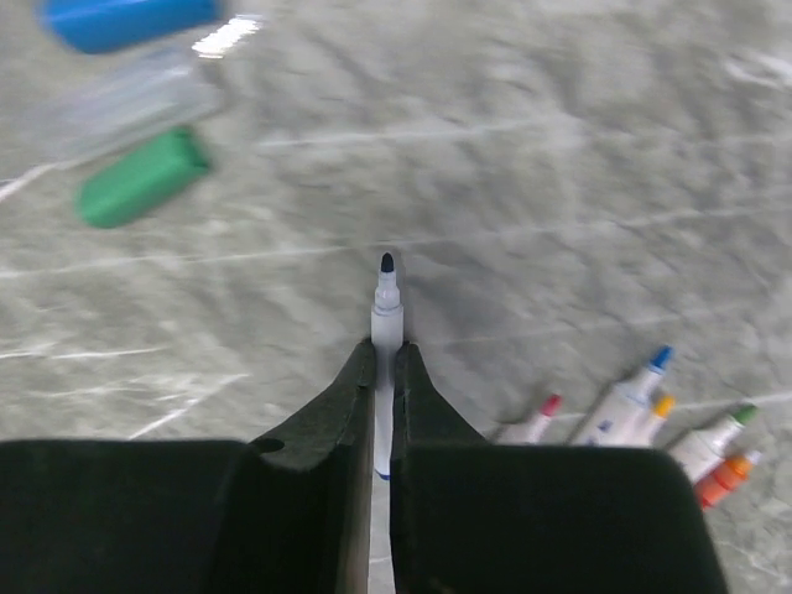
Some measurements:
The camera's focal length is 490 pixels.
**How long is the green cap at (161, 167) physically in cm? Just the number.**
3.2

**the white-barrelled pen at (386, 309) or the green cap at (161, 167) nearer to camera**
green cap

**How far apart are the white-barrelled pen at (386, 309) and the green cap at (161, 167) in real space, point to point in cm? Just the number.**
6.6

